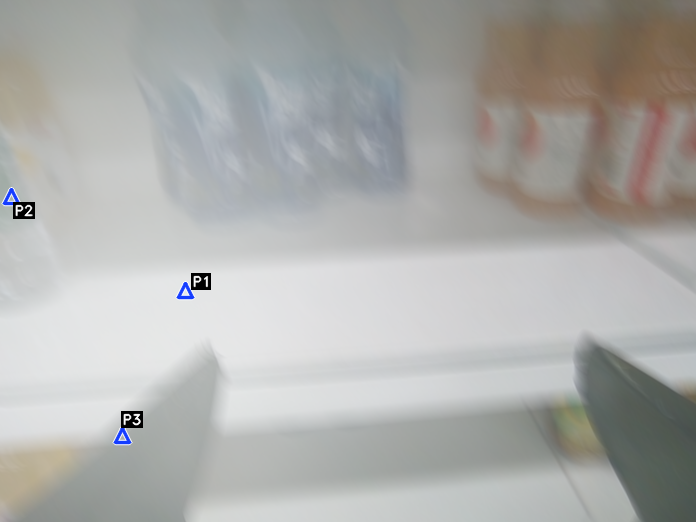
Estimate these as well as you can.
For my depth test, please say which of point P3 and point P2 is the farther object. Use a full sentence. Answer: Of point P3 and point P2, the more distant from the viewpoint is point P2.
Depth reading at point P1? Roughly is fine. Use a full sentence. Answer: Looking through the camera, point P1 is about 338 mm away.
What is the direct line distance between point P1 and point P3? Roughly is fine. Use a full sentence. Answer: Between point P1 and point P3, the distance is 284 mm.
